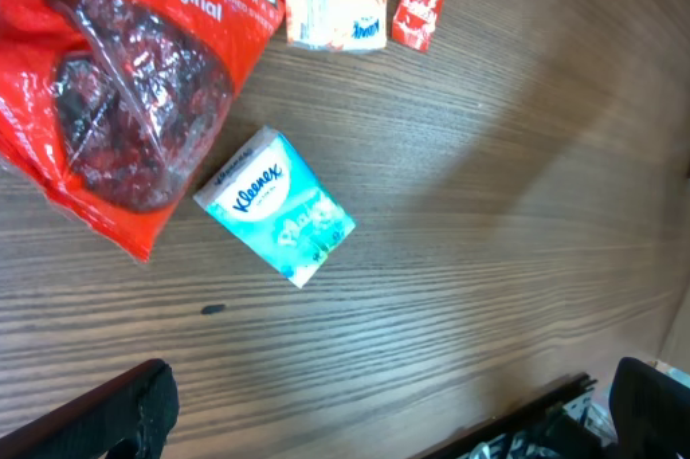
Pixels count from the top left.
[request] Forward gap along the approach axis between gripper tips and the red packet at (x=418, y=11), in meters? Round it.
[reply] 0.22 meters
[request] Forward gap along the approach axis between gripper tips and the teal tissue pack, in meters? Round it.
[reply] 0.13 meters
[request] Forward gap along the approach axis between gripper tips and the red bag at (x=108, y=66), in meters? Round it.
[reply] 0.07 meters
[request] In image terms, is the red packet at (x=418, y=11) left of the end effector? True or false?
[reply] false
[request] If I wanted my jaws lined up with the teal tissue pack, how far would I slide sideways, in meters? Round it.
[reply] left 0.06 meters
